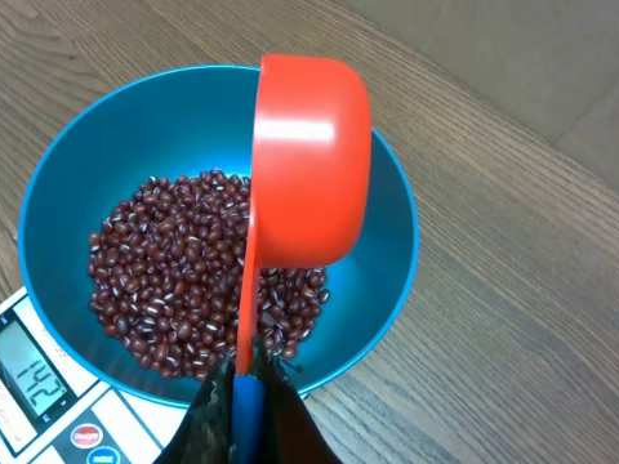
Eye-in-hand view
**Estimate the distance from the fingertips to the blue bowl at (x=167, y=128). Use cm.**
about 17.4 cm

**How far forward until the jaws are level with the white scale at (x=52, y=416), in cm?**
about 8.0 cm

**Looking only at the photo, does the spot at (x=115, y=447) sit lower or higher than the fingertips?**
lower

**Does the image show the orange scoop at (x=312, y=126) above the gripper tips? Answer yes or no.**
yes

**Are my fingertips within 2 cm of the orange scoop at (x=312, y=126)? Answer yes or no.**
no

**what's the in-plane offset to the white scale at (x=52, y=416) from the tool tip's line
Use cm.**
10.6 cm to the left, 10.3 cm down

